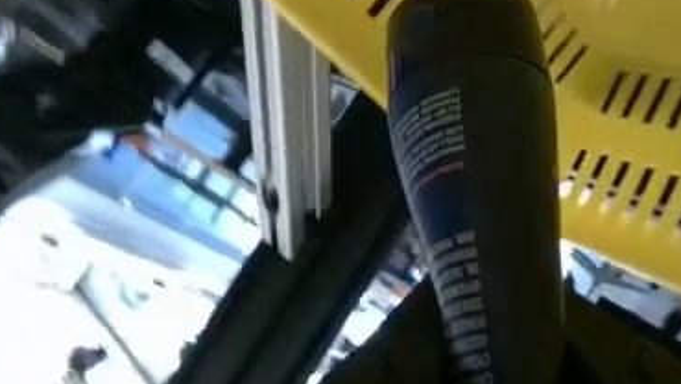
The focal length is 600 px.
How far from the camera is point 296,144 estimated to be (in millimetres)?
187

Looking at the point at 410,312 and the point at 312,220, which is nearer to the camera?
the point at 410,312

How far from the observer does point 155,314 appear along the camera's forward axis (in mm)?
3004

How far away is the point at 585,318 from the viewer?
0.08m

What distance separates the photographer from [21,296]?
9.449 feet

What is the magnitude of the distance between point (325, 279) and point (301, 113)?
0.05 meters

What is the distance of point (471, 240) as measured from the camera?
75mm

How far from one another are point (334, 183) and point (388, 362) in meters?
0.13

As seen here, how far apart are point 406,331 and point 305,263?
12.1 cm

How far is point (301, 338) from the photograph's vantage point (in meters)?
0.20

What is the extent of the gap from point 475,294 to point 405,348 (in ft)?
0.04

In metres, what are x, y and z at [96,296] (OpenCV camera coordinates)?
(-1.101, 0.479, 2.932)

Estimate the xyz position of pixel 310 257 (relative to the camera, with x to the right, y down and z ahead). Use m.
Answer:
(-0.009, 0.021, 0.198)

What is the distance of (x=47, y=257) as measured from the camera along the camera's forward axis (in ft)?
9.40

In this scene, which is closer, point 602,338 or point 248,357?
point 602,338

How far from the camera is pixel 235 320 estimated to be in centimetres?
20.0
